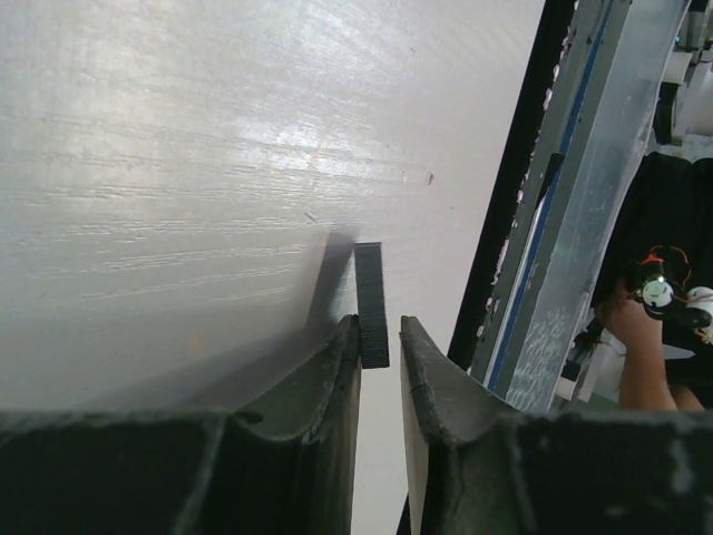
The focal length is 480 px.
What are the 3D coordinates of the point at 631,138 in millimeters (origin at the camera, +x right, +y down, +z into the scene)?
(328, -154, 552)

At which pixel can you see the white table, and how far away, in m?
(134, 167), 0.081 m

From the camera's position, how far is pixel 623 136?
48.7 centimetres

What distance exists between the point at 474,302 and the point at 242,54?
20.9 centimetres

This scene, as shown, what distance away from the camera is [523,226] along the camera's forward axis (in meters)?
0.284

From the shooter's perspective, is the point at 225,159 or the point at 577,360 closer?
the point at 225,159

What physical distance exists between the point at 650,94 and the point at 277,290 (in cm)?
63.4

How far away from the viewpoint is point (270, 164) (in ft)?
0.345

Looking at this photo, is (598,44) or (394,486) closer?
(394,486)

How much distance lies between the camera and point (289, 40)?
0.098 meters

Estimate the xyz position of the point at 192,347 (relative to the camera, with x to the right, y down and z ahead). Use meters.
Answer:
(-0.035, 0.017, 0.104)

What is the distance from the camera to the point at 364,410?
0.186 m

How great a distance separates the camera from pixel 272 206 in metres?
0.110

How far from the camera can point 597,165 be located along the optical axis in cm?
41.2

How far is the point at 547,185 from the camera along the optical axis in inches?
11.61

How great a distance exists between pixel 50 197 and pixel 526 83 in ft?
0.721

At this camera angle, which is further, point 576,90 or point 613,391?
point 613,391

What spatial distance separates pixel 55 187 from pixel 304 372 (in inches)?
2.09
